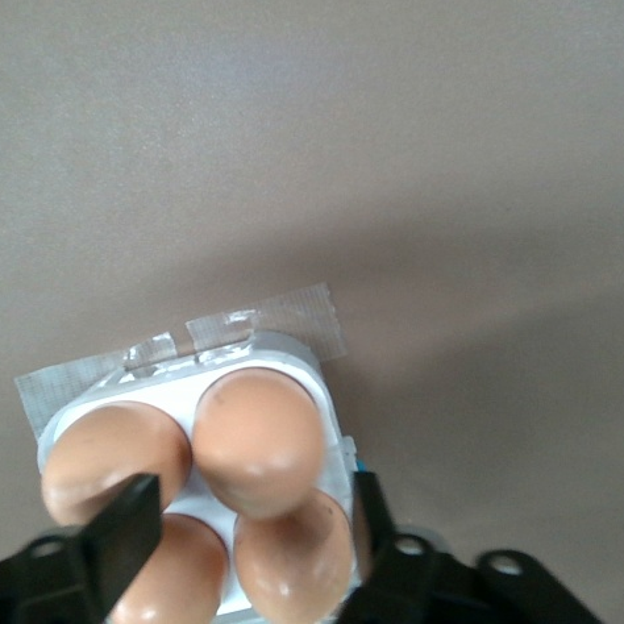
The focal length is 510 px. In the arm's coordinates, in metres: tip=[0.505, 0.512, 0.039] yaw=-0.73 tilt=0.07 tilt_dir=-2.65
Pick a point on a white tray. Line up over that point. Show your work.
White tray: pixel (312, 366)
Going straight down, the gripper lands at: (255, 495)
Gap right in the image ~ 0.019 m
Gap up in the image ~ 0.034 m
Image right, in the arm's axes = (cos(yaw), sin(yaw)) = (cos(-0.73), sin(-0.73)) = (0.745, -0.667)
Image up, in the arm's axes = (-sin(yaw), cos(yaw)) = (0.667, 0.745)
Move = gap right * image right + gap up * image up = 0.019 * (0.745, -0.667) + 0.034 * (0.667, 0.745) = (0.037, 0.013) m
New position = tip + move = (0.505, 0.512) + (0.037, 0.013) = (0.542, 0.525) m
Distance to move = sqrt(0.037**2 + 0.013**2) = 0.039 m
Lined up before the move (within 0.02 m)? 0.039 >= 0.02, so no
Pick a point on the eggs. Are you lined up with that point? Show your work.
Eggs: pixel (260, 437)
Going straight down, the gripper lands at: (255, 495)
Gap right in the image ~ 0.002 m
Gap up in the image ~ 0.022 m
Image right, in the arm's axes = (cos(yaw), sin(yaw)) = (cos(-0.73), sin(-0.73)) = (0.745, -0.667)
Image up, in the arm's axes = (-sin(yaw), cos(yaw)) = (0.667, 0.745)
Move = gap right * image right + gap up * image up = 0.002 * (0.745, -0.667) + 0.022 * (0.667, 0.745) = (0.016, 0.015) m
New position = tip + move = (0.505, 0.512) + (0.016, 0.015) = (0.521, 0.527) m
Distance to move = sqrt(0.016**2 + 0.015**2) = 0.022 m
Lined up (within 0.02 m)? 0.022 >= 0.02, so no
